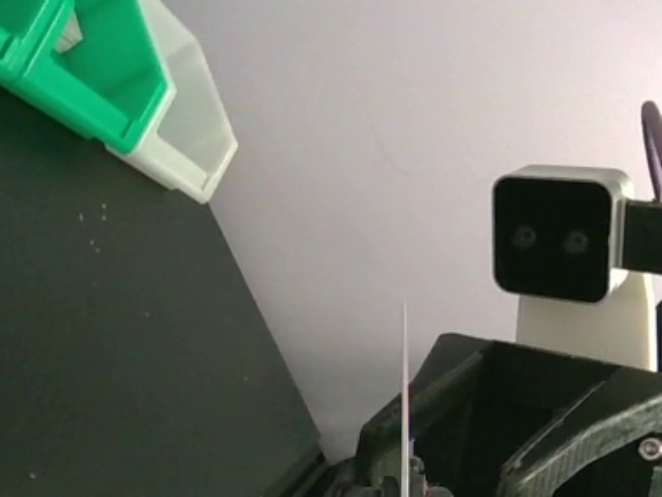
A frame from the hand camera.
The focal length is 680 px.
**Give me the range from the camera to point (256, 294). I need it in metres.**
0.815 m

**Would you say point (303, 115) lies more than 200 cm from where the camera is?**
no

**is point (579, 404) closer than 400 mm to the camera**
yes

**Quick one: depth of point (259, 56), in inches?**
32.6 in

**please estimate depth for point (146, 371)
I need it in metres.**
0.494 m

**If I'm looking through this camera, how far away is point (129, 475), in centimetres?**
41.9 cm

